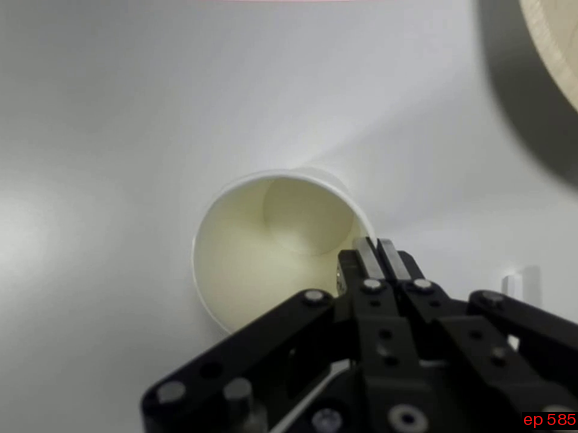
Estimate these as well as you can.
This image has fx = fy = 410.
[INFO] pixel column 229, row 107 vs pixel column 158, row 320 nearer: pixel column 229, row 107
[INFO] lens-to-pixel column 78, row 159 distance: 27 cm
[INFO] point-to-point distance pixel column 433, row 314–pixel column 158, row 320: 23 cm
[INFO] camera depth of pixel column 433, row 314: 11 cm
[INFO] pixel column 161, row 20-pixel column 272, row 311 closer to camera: pixel column 272, row 311
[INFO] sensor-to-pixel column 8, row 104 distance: 26 cm
